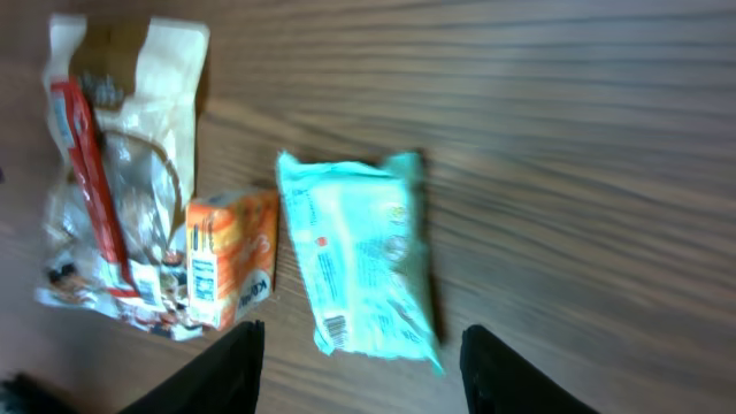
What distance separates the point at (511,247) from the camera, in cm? 18.5 centimeters
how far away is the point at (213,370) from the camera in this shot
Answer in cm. 6.7 centimeters
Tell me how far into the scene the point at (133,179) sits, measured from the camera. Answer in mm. 248 millimeters
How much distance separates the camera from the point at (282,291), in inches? 9.9 inches
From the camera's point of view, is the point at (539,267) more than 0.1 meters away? Yes
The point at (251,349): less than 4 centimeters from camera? No
